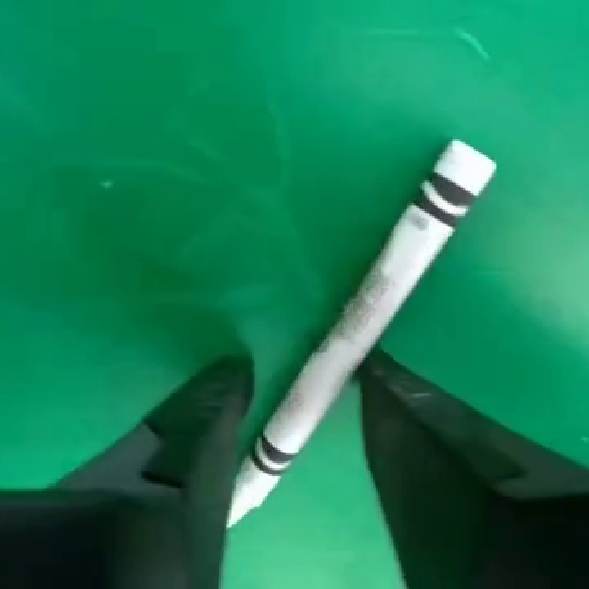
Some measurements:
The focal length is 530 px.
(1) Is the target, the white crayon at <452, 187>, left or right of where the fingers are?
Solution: right
